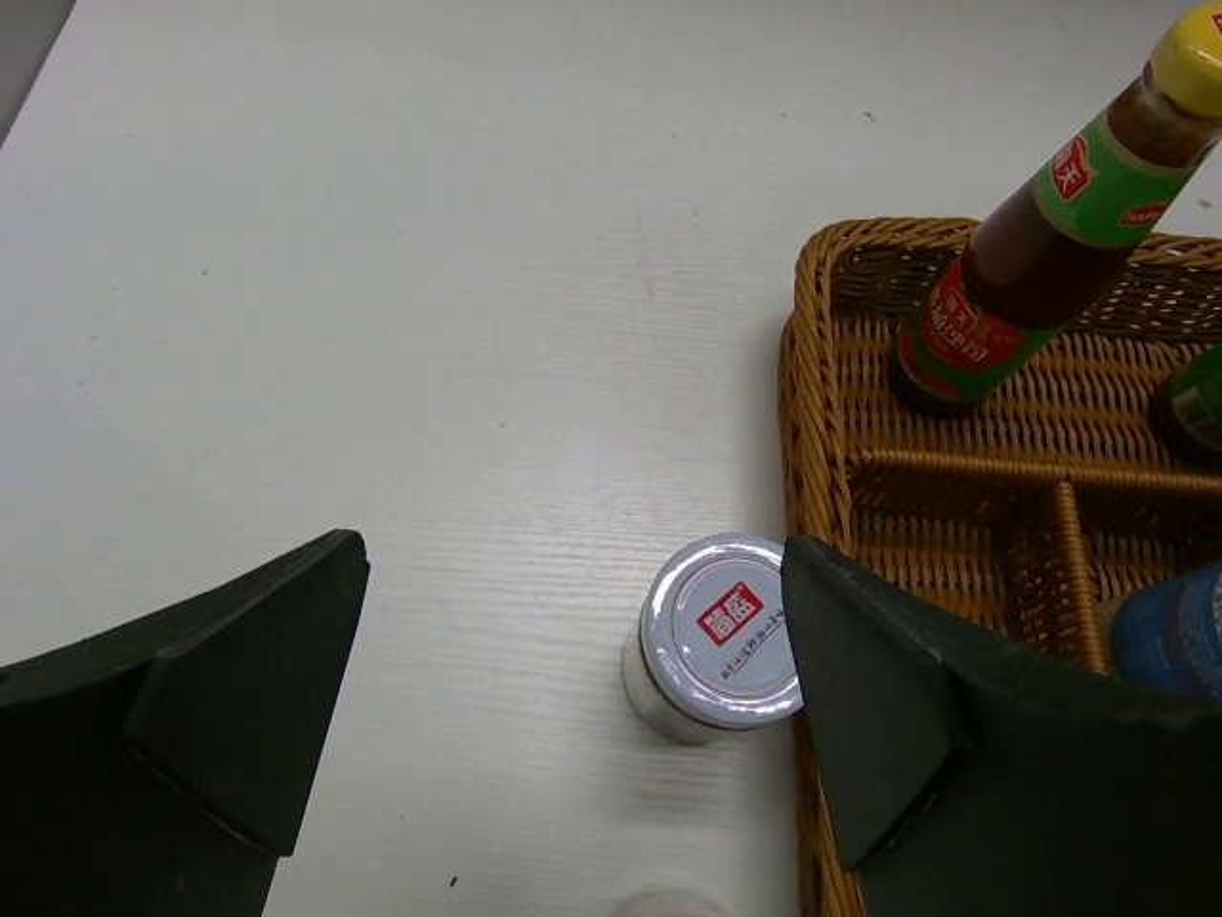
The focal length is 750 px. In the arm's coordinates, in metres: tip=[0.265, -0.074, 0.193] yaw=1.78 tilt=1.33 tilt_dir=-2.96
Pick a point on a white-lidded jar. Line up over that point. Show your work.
White-lidded jar: pixel (711, 673)
Where the gripper would land: (549, 694)
Gap right in the image ~ 0.049 m
Gap up in the image ~ -0.007 m (measured parallel to the ground, though from here the point appears above the landing spot)
Image right, in the arm's axes = (cos(yaw), sin(yaw)) = (cos(1.78), sin(1.78)) = (-0.208, 0.978)
Image up, in the arm's axes = (-sin(yaw), cos(yaw)) = (-0.978, -0.208)
Move = gap right * image right + gap up * image up = 0.049 * (-0.208, 0.978) + (-0.007) * (-0.978, -0.208) = (-0.003, 0.049) m
New position = tip + move = (0.265, -0.074) + (-0.003, 0.049) = (0.262, -0.025) m
Length of the move = sqrt((-0.003)**2 + 0.049**2) = 0.049 m
Lined up already (within 0.02 m)? 0.049 >= 0.02, so no
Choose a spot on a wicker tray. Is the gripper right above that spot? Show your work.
Wicker tray: pixel (1020, 514)
Where the gripper would land: (549, 694)
Gap right in the image ~ 0.202 m
Gap up in the image ~ 0.072 m
Image right, in the arm's axes = (cos(yaw), sin(yaw)) = (cos(1.78), sin(1.78)) = (-0.208, 0.978)
Image up, in the arm's axes = (-sin(yaw), cos(yaw)) = (-0.978, -0.208)
Move = gap right * image right + gap up * image up = 0.202 * (-0.208, 0.978) + 0.072 * (-0.978, -0.208) = (-0.112, 0.183) m
New position = tip + move = (0.265, -0.074) + (-0.112, 0.183) = (0.153, 0.109) m
Length of the move = sqrt((-0.112)**2 + 0.183**2) = 0.215 m
Lined up (within 0.02 m)? 0.215 >= 0.02, so no
